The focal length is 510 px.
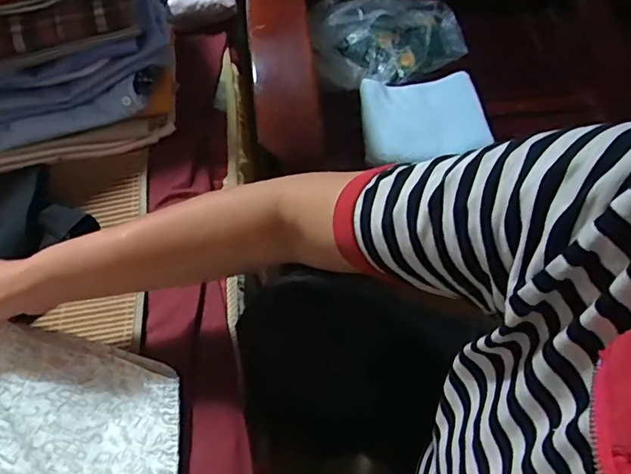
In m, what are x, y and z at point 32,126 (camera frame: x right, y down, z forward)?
(-0.343, -0.135, 0.622)

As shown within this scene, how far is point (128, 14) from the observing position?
565 millimetres

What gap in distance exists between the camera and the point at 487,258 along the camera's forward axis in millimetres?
287

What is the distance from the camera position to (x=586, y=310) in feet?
0.792

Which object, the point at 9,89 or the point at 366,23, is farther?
the point at 366,23

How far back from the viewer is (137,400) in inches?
18.30

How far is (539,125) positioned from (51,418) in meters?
0.744

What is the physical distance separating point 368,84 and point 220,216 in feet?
1.614

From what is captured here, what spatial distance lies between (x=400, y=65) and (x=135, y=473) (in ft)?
2.426

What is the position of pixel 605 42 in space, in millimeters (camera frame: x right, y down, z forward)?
(539, -361, 951)

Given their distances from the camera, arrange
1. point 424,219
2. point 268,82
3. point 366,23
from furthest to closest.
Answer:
point 366,23, point 268,82, point 424,219

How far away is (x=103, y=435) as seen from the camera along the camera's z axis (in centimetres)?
44.8

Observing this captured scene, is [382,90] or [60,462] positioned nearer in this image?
[60,462]

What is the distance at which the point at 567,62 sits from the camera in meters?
0.960

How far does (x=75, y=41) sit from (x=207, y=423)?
425 mm

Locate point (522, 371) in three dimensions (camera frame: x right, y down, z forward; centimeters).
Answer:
(11.4, 7.4, 28.3)

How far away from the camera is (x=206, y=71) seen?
72.4 centimetres

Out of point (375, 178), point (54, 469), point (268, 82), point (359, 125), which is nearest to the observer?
point (375, 178)

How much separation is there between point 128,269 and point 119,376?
0.110 metres

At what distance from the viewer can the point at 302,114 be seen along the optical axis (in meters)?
0.591

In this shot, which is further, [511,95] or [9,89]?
[511,95]

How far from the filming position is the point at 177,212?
42.0cm

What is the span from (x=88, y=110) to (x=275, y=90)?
0.233m
